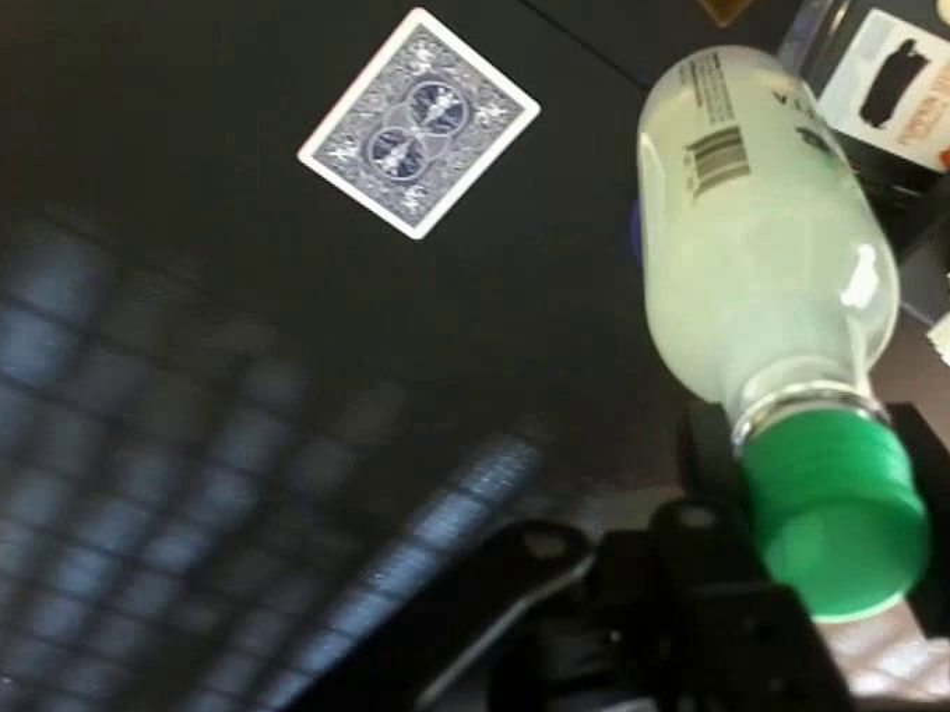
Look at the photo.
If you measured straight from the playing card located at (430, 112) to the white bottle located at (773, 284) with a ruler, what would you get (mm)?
271 millimeters
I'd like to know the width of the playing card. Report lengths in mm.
63 millimeters
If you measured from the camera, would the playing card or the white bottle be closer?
the white bottle
